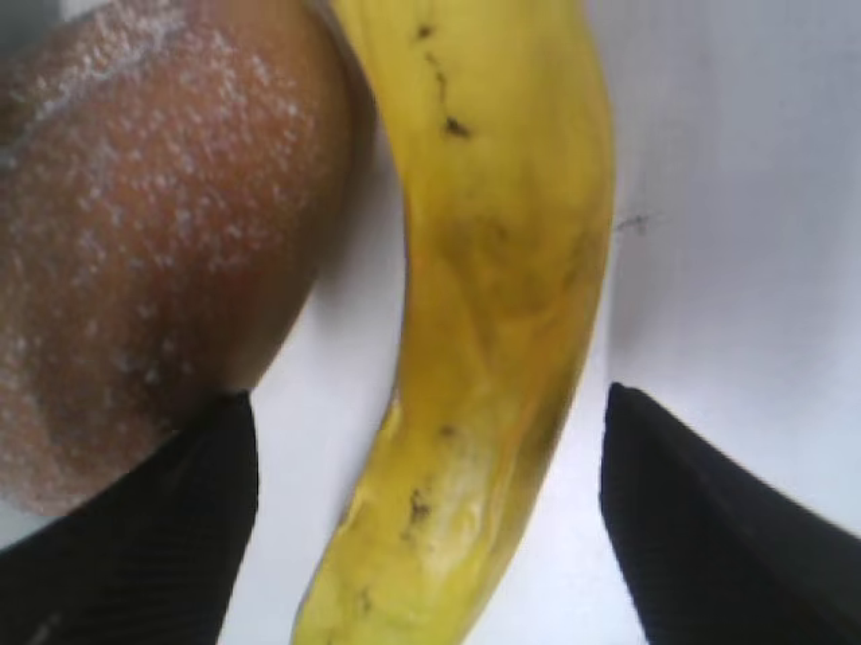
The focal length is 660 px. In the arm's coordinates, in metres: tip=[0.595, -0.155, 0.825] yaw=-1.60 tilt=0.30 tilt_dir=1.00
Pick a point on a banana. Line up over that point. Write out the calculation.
Banana: at (471, 309)
Going straight down, the gripper lands at: (427, 436)
Gap right in the image ≈ 0.008 m
Gap up in the image ≈ 0.026 m
Image right, in the arm's axes = (cos(yaw), sin(yaw)) = (cos(-1.60), sin(-1.60)) = (-0.029, -1.000)
Image up, in the arm's axes = (-sin(yaw), cos(yaw)) = (1.000, -0.029)
Move = gap right × image right + gap up × image up = 0.008 × (-0.029, -1.000) + 0.026 × (1.000, -0.029) = (0.026, -0.009) m
New position = tip + move = (0.595, -0.155) + (0.026, -0.009) = (0.621, -0.164) m
Distance to move = √(0.026² + (-0.009)²) = 0.028 m
Lined up to begin with (within 0.02 m)? 0.028 ≥ 0.02, so no
